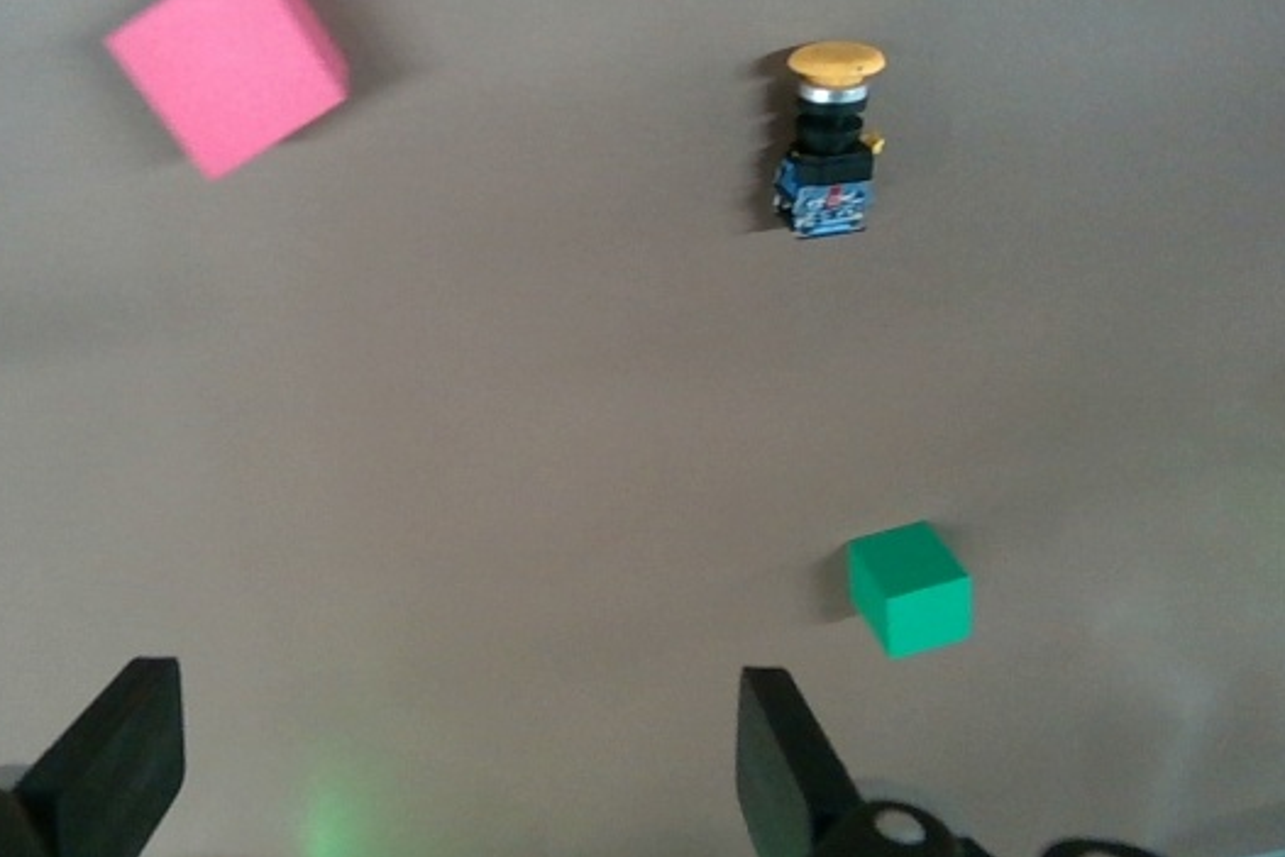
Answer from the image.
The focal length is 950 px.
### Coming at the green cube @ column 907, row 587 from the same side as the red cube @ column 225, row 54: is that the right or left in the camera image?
Left

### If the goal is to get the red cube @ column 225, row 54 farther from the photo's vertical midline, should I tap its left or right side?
Right

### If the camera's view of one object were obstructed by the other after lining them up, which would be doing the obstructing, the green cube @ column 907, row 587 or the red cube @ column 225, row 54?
The red cube

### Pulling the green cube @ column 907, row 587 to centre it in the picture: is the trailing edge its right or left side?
Right

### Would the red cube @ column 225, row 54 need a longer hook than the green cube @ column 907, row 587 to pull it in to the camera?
No

